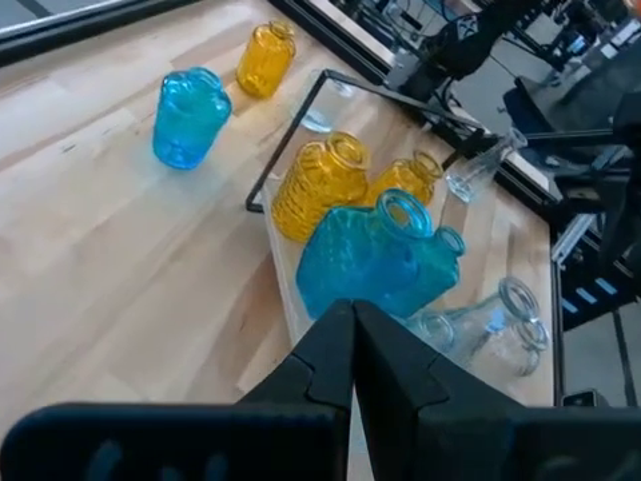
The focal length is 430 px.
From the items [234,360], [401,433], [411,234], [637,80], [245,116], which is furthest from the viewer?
[637,80]

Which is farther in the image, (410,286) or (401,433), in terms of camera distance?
(410,286)

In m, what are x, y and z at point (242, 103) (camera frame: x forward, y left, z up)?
(0.579, 0.105, 0.183)

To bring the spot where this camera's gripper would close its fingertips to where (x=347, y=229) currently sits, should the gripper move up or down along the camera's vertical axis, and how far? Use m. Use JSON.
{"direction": "up", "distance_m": 0.029}

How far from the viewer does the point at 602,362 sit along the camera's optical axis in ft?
7.778

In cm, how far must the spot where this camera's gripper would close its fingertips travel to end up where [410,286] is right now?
25.9

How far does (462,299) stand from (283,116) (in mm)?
351

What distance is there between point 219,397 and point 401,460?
1.024ft

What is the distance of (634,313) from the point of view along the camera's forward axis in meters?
2.905

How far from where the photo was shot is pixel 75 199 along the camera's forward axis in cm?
38.1

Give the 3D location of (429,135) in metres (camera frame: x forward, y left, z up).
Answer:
(0.804, -0.201, 0.194)

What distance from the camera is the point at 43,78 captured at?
1.437 feet

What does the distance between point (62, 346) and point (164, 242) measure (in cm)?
12.7

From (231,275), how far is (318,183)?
0.127m

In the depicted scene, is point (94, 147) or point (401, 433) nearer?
point (401, 433)

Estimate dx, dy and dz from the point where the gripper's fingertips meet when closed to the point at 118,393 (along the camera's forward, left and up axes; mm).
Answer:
(204, 158, -92)

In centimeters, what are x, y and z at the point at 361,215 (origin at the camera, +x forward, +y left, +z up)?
(33.0, -3.1, 1.9)

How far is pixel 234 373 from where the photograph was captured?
36.5 centimetres

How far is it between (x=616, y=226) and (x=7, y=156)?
0.528 metres

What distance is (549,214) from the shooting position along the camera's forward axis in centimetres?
84.6

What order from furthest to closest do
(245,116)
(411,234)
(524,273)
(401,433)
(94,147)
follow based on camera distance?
(524,273) → (245,116) → (94,147) → (411,234) → (401,433)

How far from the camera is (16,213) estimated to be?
0.349m

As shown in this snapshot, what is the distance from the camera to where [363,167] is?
0.380 meters

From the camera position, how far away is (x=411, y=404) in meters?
0.060

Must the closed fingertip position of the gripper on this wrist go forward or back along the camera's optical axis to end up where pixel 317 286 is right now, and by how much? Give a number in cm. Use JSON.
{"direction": "forward", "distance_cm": 25.0}

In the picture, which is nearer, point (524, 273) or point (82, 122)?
point (82, 122)

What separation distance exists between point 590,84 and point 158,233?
9.835 feet
